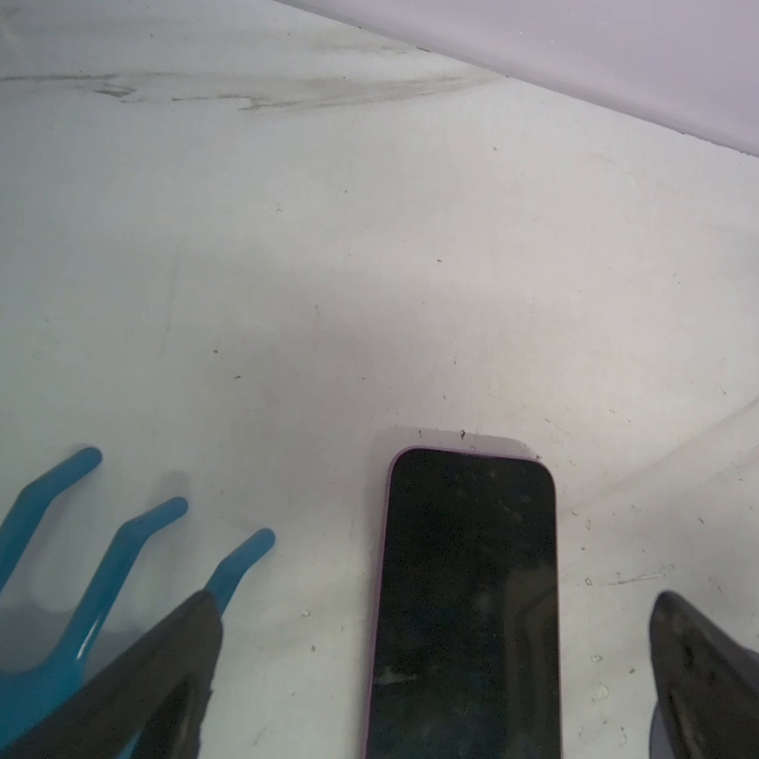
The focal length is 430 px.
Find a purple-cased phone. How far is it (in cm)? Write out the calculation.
Location: (467, 592)
Edge pixels: (377, 603), (557, 603)
Size in pixels = 557 - 377 = 180 px
Actual size ~ 7.0 cm
Depth = focal length * actual size / size in pixels = 430 * 7.0 / 180 = 16.7 cm
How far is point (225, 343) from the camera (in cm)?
17.7
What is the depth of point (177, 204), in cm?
19.1
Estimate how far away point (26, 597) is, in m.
0.136
